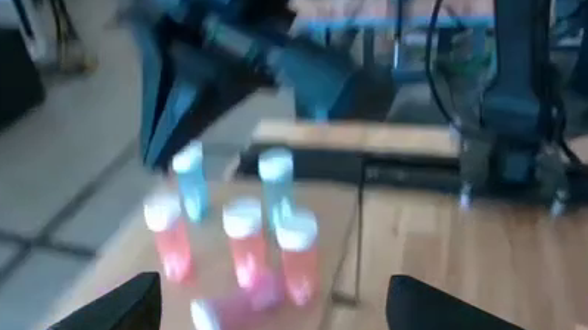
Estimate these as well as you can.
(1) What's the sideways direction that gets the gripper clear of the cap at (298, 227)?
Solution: left
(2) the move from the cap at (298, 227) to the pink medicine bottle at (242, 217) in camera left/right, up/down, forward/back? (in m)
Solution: left: 0.036, up: 0.006 and forward: 0.018
